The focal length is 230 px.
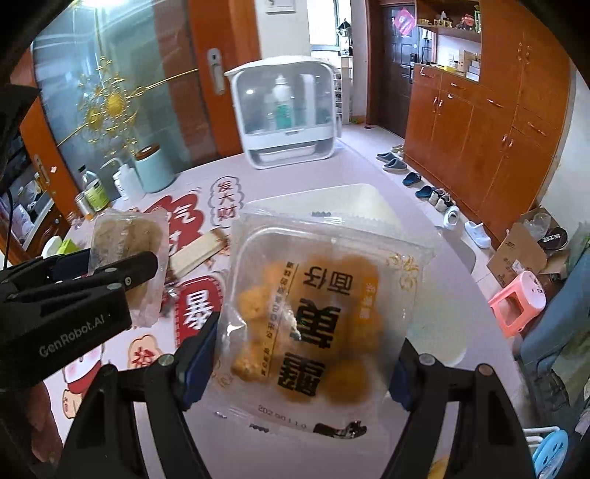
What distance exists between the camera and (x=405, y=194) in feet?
1.58

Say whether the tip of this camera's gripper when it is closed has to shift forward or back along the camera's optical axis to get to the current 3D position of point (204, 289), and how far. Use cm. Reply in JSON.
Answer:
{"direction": "forward", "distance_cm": 23.1}

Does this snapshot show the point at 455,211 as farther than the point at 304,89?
Yes

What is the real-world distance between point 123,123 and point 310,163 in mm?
633

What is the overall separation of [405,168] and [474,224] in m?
0.89

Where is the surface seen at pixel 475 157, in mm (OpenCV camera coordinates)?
(1316, -698, 1141)

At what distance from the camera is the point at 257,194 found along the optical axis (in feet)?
1.70

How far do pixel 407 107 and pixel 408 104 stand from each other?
44 millimetres

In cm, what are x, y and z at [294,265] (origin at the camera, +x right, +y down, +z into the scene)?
(-0.1, 0.5, 9.2)

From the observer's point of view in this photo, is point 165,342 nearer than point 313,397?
No

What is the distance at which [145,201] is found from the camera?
572 mm

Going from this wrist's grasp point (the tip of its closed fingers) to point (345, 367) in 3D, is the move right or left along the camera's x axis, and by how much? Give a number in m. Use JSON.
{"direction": "right", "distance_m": 0.018}

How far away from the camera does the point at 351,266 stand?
8.8 centimetres

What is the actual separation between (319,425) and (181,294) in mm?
350

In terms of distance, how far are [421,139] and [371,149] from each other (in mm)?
666

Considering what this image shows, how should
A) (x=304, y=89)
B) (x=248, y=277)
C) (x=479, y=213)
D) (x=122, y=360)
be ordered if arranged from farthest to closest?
(x=479, y=213) > (x=304, y=89) > (x=122, y=360) > (x=248, y=277)

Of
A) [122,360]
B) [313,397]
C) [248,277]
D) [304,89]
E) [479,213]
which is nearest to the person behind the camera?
[313,397]

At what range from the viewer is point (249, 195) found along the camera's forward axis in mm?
522

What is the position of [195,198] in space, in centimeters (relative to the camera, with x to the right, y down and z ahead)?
(-26.3, -14.3, 53.9)

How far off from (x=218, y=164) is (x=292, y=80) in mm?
352

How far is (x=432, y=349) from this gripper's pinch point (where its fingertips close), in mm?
244

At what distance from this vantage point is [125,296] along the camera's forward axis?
73mm

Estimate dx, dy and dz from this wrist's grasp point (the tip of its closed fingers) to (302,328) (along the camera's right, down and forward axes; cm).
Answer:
(0.1, -0.8, -4.6)

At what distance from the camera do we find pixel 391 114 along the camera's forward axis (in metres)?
2.44

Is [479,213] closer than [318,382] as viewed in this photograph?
No

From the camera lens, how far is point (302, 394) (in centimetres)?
7.9

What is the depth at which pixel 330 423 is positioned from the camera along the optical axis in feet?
0.24
